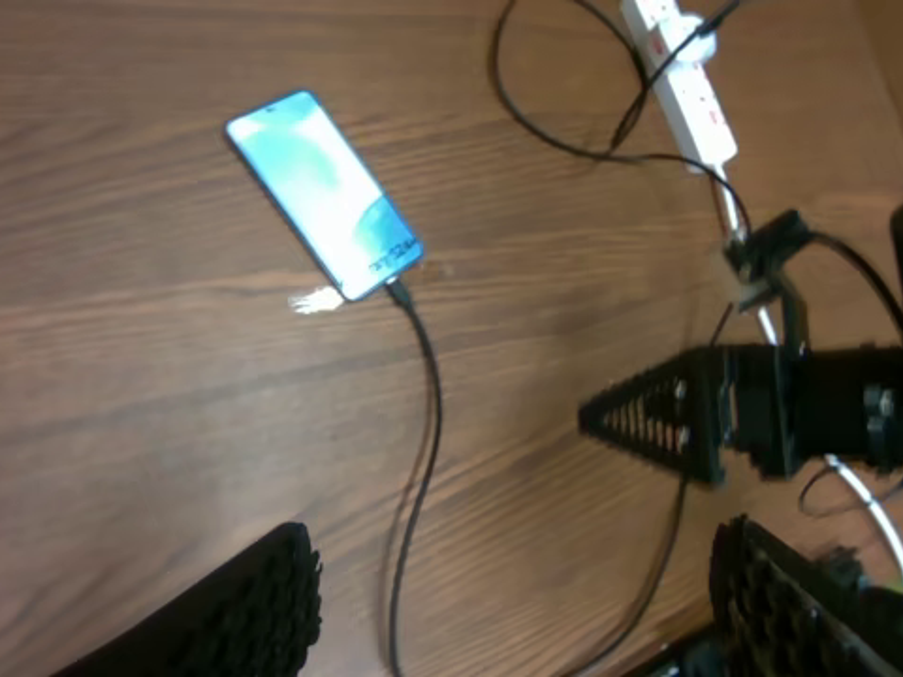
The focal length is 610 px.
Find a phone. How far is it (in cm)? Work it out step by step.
Position in the image: (286, 140)
Edges: (264, 106), (388, 279)
Apparent span = sqrt((388 - 264)^2 + (279 - 106)^2) = 213 px
Actual span ≈ 15.6 cm
Depth = focal length * actual span / apparent span = 610 * 15.6 / 213 = 44.7 cm
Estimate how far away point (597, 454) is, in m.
0.520
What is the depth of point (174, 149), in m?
0.422
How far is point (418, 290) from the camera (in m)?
0.480
